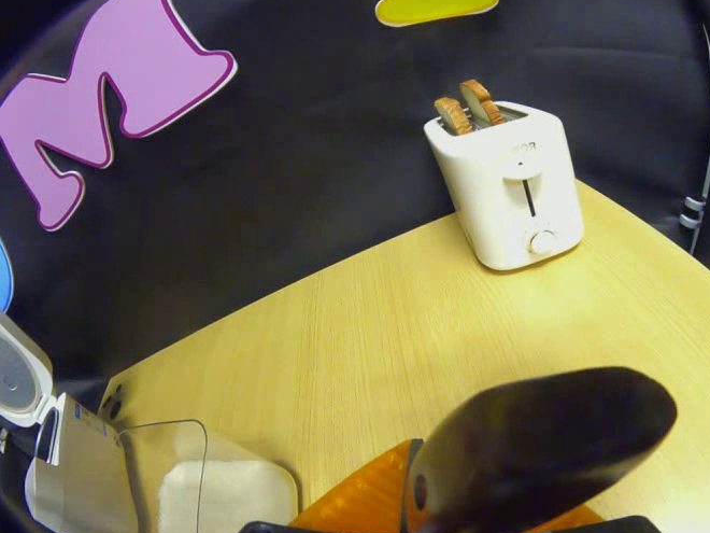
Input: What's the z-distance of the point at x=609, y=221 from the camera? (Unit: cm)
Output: 33.6 centimeters
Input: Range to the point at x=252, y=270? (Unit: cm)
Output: 51.8 centimeters
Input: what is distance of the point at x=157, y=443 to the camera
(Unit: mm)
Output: 280 millimeters
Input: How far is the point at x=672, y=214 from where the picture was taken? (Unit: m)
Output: 0.405 meters
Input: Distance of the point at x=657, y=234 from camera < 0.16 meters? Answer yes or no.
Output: no
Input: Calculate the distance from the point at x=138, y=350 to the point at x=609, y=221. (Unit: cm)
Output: 84.8 centimeters
